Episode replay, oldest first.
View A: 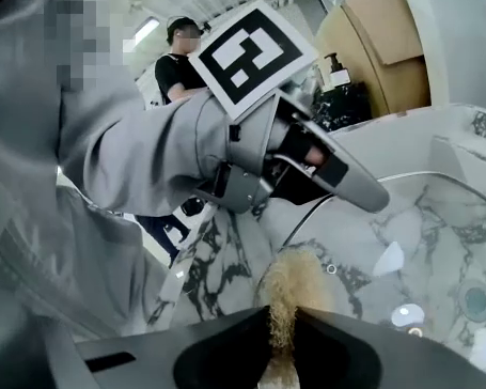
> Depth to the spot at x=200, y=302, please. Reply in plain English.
The camera is 110 mm from the spot at x=200, y=302.
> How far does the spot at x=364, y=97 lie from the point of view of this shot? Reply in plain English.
506 mm.
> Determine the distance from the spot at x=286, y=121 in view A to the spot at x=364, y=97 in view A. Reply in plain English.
It's about 681 mm.
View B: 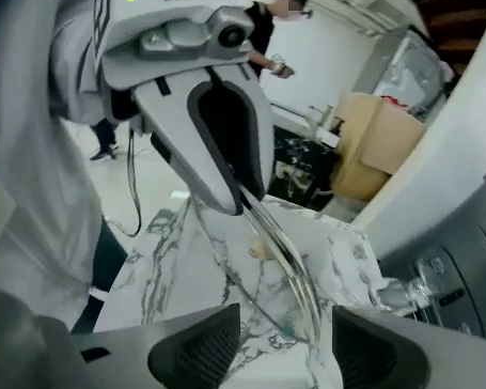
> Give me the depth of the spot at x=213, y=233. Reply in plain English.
The spot at x=213, y=233 sits about 452 mm away.
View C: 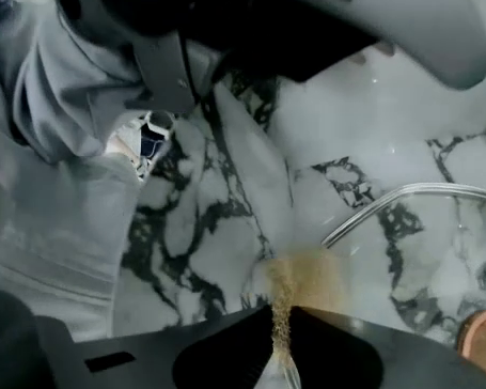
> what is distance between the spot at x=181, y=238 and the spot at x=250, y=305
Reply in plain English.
My estimate is 80 mm.
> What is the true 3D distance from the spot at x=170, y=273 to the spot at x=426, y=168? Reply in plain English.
Approximately 262 mm.
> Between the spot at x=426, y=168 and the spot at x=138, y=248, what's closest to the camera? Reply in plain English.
That would be the spot at x=138, y=248.
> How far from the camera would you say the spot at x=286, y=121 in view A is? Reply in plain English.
114 mm or so.
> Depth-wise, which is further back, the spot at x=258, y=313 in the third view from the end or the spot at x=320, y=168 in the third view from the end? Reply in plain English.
The spot at x=320, y=168 in the third view from the end is the more distant one.
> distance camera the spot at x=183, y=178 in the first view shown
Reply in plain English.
Its depth is about 158 mm.
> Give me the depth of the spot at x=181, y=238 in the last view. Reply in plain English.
95 mm.
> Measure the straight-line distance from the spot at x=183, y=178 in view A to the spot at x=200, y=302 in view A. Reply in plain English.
That's roughly 110 mm.
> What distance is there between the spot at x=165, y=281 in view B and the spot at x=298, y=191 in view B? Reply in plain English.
Roughly 1400 mm in a straight line.
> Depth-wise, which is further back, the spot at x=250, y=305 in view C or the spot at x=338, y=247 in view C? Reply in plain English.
Looks like the spot at x=338, y=247 in view C.
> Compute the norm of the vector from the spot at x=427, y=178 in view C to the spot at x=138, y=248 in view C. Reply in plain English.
Estimated: 261 mm.
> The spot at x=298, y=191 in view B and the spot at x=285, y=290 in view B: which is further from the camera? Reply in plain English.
The spot at x=298, y=191 in view B is further away.
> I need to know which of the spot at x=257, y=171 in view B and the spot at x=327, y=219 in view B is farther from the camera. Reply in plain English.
The spot at x=327, y=219 in view B lies farther out.
